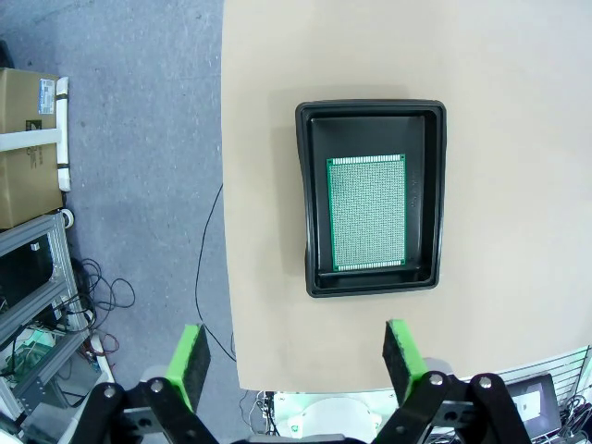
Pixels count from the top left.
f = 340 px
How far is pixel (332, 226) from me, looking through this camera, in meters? Maybe 0.338 m.
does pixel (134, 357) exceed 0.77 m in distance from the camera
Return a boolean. true
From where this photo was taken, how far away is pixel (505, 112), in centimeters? 30.3 cm from the camera.
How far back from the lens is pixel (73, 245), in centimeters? About 129.9 cm.
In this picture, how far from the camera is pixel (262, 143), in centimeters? Somewhere near 31.8 cm.
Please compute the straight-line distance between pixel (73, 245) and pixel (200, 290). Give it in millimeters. Close to 654 mm.
